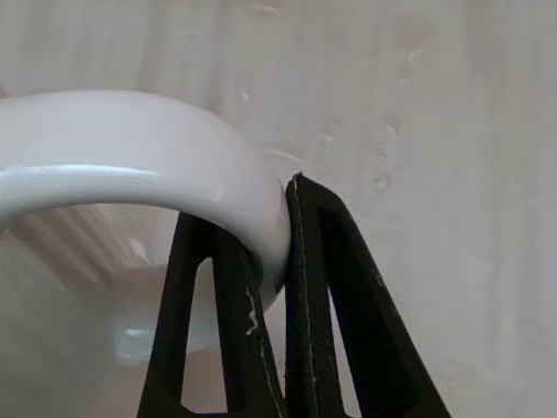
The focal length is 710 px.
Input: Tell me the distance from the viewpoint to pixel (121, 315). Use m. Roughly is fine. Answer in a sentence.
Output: Pixel (121, 315) sits about 0.13 m away.
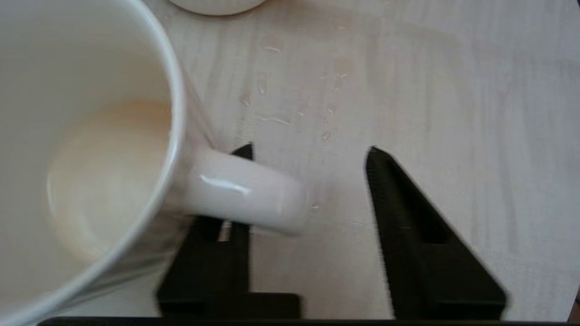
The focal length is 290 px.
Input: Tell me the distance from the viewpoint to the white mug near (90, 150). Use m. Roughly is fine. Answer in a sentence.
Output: The white mug near (90, 150) sits about 0.13 m away.
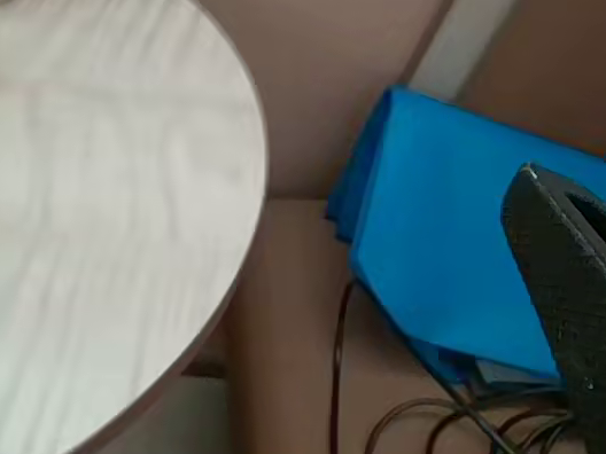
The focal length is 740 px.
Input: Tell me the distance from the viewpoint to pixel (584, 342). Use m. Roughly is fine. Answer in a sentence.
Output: Pixel (584, 342) sits about 0.10 m away.
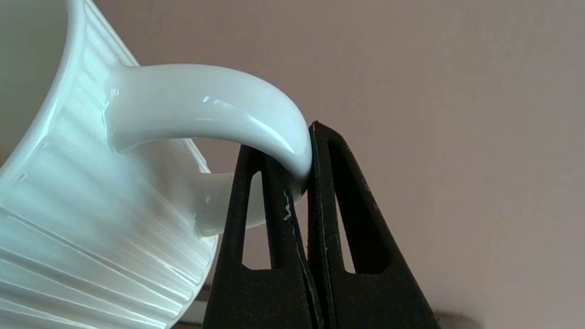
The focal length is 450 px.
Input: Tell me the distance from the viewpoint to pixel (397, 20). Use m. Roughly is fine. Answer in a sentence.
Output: Pixel (397, 20) sits about 0.29 m away.
